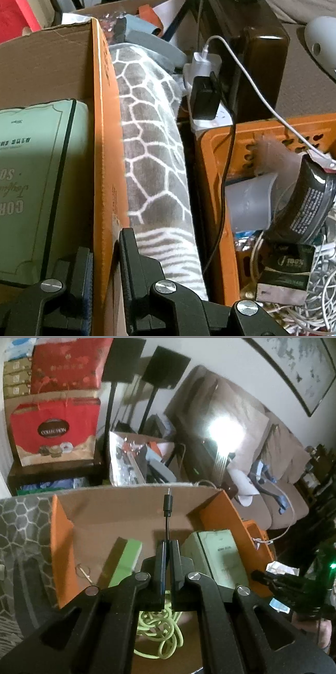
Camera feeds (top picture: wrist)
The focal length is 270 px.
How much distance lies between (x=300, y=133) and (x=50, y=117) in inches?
11.77

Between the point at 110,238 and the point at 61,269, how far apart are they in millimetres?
33

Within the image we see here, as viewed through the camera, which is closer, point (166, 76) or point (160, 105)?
point (160, 105)

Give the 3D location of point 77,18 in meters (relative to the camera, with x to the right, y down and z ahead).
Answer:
(-0.220, -0.400, 0.598)

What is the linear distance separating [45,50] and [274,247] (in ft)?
1.028

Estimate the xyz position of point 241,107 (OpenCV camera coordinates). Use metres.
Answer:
(0.128, -0.100, 0.437)

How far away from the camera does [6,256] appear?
110 millimetres

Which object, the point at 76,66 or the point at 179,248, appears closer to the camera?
the point at 179,248

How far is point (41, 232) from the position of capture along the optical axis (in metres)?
0.117

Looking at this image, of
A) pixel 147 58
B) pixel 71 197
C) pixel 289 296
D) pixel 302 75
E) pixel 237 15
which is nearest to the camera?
pixel 71 197

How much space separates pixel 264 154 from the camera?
0.318 metres

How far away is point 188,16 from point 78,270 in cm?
66.6

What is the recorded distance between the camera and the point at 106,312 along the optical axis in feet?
0.292

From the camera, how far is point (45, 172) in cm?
13.5

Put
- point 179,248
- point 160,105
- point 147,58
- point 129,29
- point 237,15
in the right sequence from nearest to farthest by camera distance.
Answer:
1. point 179,248
2. point 160,105
3. point 147,58
4. point 237,15
5. point 129,29

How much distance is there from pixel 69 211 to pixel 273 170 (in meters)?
0.248

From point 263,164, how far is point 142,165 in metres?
0.175

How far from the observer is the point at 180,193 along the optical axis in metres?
0.222

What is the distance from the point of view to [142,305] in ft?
0.244

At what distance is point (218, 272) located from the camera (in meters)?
0.247

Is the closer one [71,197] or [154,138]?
[71,197]

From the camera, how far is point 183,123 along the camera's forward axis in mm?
455

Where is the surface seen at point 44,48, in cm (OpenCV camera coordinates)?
(-10.9, -11.2, 20.8)
